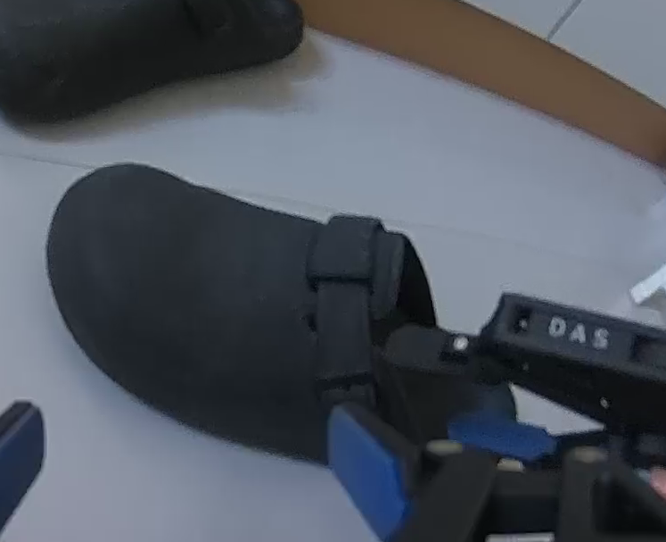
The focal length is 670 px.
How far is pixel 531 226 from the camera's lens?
611mm

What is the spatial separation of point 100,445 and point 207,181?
0.197 m

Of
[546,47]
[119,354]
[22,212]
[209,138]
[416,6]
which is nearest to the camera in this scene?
[119,354]

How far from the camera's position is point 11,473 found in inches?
4.12

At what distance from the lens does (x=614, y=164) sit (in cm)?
81.2

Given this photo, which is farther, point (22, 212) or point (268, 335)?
point (22, 212)

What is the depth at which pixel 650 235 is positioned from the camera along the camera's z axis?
0.758m

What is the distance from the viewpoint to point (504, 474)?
0.103 metres

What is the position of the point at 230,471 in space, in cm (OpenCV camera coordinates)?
(-5.1, 10.5, 33.4)

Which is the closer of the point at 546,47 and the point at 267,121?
the point at 267,121

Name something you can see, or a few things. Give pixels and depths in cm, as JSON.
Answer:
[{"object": "tan wood plinth", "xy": [458, 12], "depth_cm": 60.9}]

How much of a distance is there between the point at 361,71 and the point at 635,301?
0.367 m

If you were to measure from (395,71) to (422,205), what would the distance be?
17.6 cm

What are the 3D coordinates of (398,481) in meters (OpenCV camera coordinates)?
(0.012, 0.035, 0.107)

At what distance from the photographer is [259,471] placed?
1.120 ft

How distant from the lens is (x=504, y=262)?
1.817 feet

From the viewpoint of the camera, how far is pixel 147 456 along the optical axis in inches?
12.39

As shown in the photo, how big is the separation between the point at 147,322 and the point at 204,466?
3.42 inches
